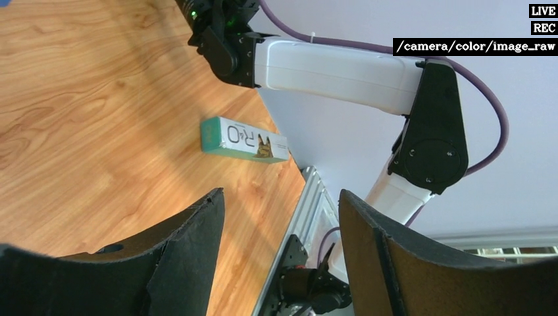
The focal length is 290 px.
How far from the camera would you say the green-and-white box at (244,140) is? 0.446 meters.
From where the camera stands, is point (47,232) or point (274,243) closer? Point (47,232).
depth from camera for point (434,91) 0.261 meters.
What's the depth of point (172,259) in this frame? 0.078 meters.
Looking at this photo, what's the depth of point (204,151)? 0.422 meters.
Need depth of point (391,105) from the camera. 0.290 meters.
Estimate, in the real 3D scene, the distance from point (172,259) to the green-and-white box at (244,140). 0.374 meters.
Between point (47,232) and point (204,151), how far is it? 0.211 meters.
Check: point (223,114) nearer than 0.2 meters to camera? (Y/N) N.
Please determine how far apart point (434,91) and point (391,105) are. 0.042 meters.
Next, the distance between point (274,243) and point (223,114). 0.253 meters.
